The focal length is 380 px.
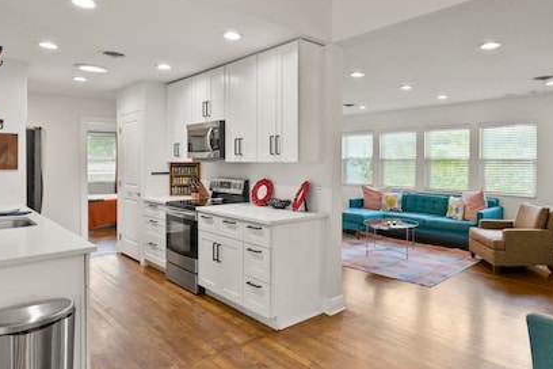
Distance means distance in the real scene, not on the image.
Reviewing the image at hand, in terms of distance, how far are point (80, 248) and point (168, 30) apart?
6.17ft

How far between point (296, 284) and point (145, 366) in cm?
119

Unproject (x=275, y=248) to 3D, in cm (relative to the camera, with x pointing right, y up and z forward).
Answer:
(2, -50, 317)

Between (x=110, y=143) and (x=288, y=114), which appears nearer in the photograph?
(x=288, y=114)

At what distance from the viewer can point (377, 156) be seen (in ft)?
26.7

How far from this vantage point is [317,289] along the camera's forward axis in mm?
3492

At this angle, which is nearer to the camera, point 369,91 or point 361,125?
point 369,91

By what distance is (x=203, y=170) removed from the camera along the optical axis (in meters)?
5.48

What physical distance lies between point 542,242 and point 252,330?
3.67 m

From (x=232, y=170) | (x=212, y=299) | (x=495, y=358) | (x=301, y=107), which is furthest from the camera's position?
(x=232, y=170)

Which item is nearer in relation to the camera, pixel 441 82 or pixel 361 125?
pixel 441 82

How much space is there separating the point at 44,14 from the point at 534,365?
3.74 meters

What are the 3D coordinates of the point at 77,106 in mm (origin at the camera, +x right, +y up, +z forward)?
(-3182, 1314, 6747)

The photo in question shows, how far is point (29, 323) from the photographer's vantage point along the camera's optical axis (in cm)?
192

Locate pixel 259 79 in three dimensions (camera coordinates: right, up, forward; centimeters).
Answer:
(-15, 103, 372)

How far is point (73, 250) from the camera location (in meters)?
2.23

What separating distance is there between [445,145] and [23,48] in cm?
630

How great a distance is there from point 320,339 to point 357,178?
19.6 feet

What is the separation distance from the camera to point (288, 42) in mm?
3336

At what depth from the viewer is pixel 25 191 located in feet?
15.5

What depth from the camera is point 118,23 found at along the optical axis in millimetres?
3122

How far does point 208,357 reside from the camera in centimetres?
290

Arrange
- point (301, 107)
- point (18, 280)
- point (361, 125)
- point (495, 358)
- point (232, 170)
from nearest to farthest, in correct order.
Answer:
point (18, 280)
point (495, 358)
point (301, 107)
point (232, 170)
point (361, 125)
